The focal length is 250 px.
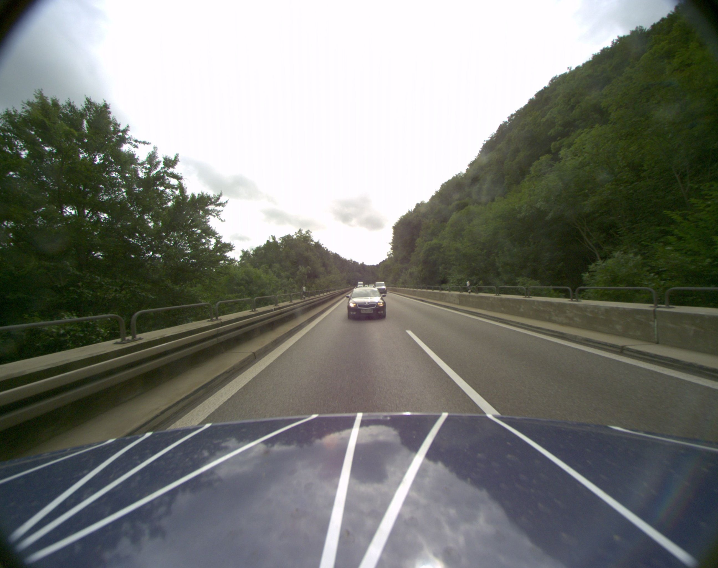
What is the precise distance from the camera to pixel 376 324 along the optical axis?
10.9 metres

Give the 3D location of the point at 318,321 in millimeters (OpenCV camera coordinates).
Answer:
(-2025, 1646, 12198)

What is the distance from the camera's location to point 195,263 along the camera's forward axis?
1182 cm

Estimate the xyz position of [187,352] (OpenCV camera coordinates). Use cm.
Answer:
(-288, 109, 420)

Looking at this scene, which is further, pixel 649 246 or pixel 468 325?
pixel 649 246

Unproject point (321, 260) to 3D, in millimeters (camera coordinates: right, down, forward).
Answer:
(-12061, -8089, 77634)

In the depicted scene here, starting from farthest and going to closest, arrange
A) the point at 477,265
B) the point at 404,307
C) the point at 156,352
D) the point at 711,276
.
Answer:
the point at 477,265 → the point at 404,307 → the point at 711,276 → the point at 156,352

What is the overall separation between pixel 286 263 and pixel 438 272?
32256 mm

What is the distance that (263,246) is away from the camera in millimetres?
54848

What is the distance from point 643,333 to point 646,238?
35.9ft

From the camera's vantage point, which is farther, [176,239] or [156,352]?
[176,239]

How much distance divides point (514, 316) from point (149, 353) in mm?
10755

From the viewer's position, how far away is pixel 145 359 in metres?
3.54

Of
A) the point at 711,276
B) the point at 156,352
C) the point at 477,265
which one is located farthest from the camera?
the point at 477,265

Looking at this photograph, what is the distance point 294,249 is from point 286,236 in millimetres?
8381

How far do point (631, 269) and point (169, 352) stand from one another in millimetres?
15595

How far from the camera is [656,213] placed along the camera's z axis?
480 inches

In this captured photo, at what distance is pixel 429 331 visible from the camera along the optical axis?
8.72 m

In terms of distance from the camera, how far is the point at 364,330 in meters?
9.25

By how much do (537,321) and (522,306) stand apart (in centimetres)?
79

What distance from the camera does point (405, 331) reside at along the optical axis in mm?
8985

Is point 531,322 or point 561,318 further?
point 531,322

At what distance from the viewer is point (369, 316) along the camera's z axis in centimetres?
1328
